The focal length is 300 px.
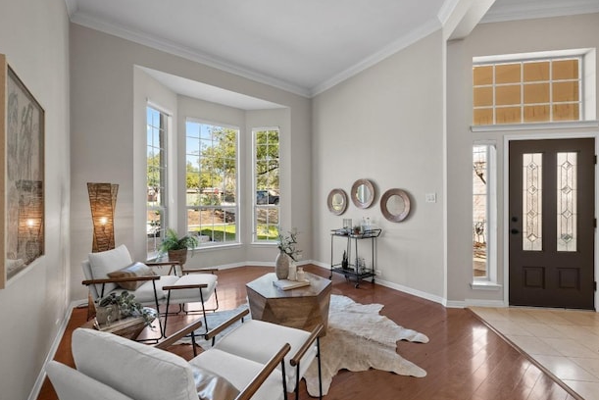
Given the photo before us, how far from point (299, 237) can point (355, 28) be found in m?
3.77

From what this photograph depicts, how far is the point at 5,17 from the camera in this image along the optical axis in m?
1.61

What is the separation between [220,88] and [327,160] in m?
2.32

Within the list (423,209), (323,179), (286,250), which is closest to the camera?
(286,250)

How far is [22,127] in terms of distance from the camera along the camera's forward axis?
1.80 metres

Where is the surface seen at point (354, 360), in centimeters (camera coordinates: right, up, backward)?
(46, -133, -250)

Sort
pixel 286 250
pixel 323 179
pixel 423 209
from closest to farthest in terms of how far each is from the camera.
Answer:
1. pixel 286 250
2. pixel 423 209
3. pixel 323 179

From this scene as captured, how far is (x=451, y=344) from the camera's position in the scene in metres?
2.77

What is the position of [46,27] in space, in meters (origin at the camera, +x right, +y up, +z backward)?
(-2.07, 1.40, -2.48)

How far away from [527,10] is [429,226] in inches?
113

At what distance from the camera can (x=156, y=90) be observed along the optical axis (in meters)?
4.72

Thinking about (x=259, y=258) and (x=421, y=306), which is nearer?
(x=421, y=306)

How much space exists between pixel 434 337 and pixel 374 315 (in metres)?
0.69

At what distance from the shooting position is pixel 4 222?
143 cm

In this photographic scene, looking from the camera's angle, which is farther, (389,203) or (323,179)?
(323,179)

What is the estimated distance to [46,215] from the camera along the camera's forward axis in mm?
2428

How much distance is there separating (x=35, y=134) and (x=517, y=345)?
4.25 metres

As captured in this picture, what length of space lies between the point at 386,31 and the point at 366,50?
1.78ft

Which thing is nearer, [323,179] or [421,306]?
[421,306]

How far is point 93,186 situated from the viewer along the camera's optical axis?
364 cm

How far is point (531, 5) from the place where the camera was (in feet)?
11.9

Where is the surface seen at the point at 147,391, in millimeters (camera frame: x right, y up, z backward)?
(-499, -630, -995)

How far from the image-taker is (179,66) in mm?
4628
